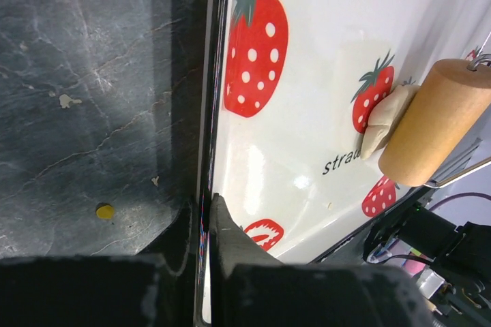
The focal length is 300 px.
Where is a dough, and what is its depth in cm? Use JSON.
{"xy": [384, 118], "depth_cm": 21.6}
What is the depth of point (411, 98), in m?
0.217
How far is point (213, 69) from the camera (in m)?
0.113
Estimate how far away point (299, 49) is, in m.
0.140
